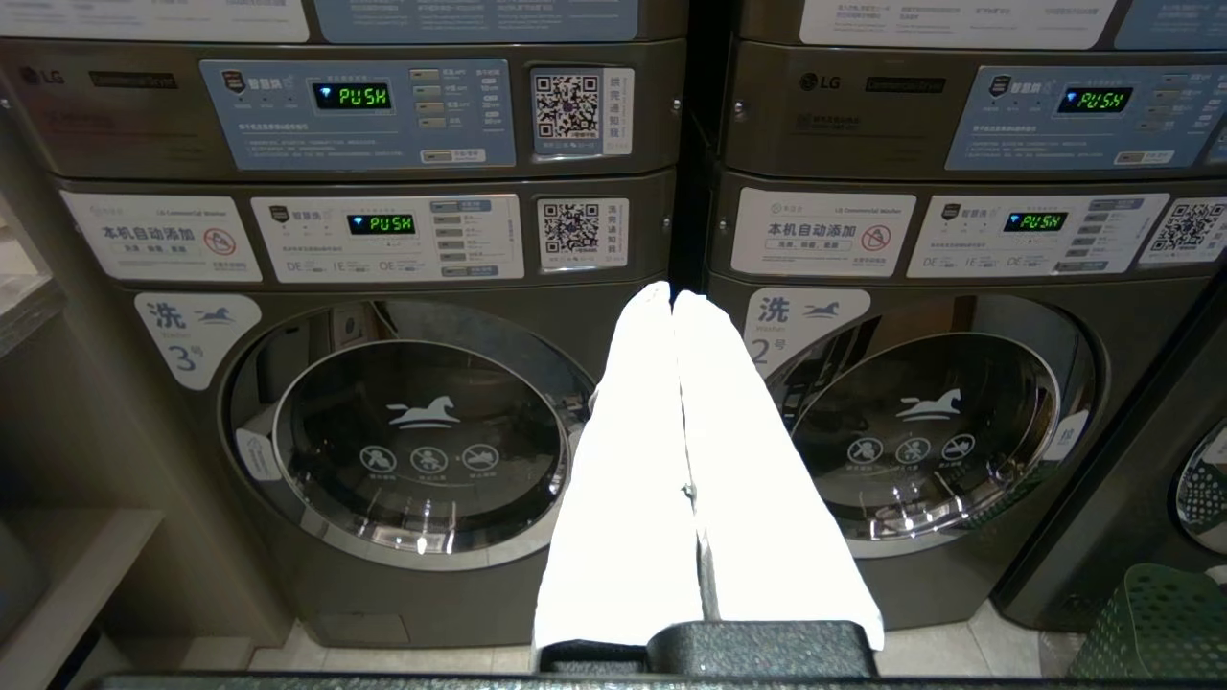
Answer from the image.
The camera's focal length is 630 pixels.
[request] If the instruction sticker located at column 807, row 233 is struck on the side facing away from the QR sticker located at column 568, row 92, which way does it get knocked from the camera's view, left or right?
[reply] Left.
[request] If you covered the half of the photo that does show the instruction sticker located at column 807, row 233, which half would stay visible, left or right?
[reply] Left.
